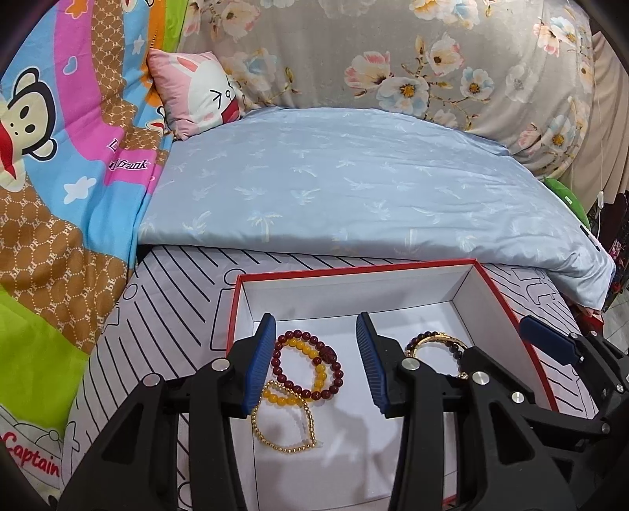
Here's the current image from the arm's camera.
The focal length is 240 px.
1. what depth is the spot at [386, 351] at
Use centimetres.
~8.6 cm
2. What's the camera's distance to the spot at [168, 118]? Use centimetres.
~55.2 cm
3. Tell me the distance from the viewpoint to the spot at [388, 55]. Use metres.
~0.646 m
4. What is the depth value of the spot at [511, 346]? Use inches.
~5.8 in
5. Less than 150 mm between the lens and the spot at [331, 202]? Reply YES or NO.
NO
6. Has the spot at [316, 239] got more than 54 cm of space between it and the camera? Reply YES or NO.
NO
